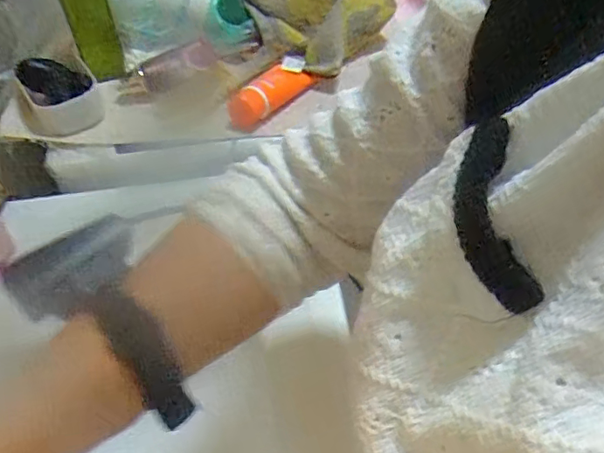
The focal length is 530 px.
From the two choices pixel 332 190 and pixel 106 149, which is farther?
pixel 106 149

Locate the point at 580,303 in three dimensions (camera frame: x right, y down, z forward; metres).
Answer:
(0.084, 0.023, 0.160)

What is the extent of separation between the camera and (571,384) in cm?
15.8

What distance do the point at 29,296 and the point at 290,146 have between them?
16.8 cm

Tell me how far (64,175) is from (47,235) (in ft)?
0.23

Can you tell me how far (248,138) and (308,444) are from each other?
1.104 feet

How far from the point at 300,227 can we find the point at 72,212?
0.38 meters

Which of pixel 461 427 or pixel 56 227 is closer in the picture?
pixel 461 427

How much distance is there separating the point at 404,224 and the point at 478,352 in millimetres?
57

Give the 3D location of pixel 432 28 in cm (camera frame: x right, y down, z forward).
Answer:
(5.9, -9.0, 24.6)

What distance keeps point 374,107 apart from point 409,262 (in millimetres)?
103

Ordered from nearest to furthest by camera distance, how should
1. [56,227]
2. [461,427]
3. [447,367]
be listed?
[461,427], [447,367], [56,227]

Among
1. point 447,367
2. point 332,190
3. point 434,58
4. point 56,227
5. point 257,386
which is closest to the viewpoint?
point 447,367

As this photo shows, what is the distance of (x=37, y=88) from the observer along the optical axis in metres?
0.65

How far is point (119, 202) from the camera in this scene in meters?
0.60

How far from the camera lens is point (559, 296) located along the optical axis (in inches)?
6.73

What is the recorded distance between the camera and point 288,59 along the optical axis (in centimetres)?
68.8

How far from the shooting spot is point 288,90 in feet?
2.18

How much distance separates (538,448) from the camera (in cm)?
15.2

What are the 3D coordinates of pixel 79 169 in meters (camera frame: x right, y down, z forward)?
(-0.247, -0.063, 0.592)

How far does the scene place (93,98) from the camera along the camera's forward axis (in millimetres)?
611

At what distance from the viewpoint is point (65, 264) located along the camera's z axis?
0.29 metres

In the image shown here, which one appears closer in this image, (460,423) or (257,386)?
(460,423)
